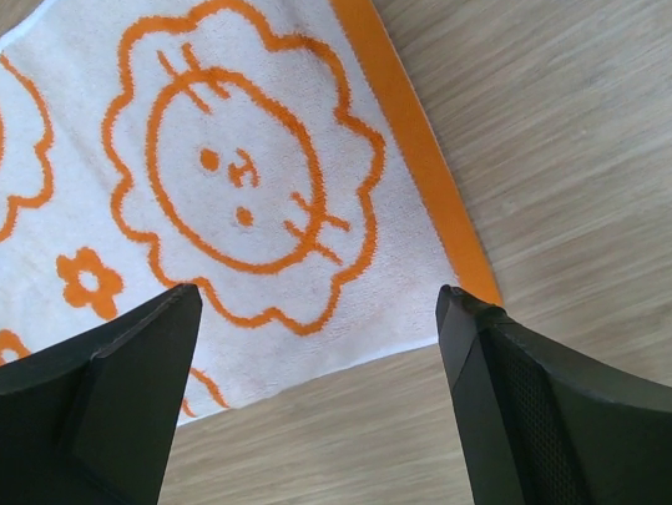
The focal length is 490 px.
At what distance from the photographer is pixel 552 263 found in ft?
0.727

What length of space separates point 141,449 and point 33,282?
0.262 meters

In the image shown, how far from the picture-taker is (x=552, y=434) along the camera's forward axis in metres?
0.079

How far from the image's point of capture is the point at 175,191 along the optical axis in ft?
0.842

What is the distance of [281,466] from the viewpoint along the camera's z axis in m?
0.325

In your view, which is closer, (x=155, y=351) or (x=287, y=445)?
(x=155, y=351)

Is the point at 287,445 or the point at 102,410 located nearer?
the point at 102,410

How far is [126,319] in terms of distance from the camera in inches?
4.25

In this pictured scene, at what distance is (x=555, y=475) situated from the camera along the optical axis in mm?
78

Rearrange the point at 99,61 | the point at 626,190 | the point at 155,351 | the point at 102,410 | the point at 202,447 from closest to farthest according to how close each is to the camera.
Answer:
the point at 102,410, the point at 155,351, the point at 626,190, the point at 99,61, the point at 202,447

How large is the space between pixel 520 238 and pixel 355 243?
75 millimetres

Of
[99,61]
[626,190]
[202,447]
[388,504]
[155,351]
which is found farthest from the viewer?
[202,447]

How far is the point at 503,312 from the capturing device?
0.406 feet

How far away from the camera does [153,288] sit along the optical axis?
11.31 inches

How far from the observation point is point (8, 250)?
30.8cm

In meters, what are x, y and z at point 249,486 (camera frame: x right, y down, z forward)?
(-0.060, 0.164, 0.343)

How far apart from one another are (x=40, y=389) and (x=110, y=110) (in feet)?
0.704

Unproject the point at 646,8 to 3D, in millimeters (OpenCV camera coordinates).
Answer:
(112, -88, 174)

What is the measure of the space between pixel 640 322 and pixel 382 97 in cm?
15.4

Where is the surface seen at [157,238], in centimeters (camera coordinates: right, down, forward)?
(-10.0, -0.8, 27.2)

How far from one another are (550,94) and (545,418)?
0.499 ft

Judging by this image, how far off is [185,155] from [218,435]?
7.56 inches
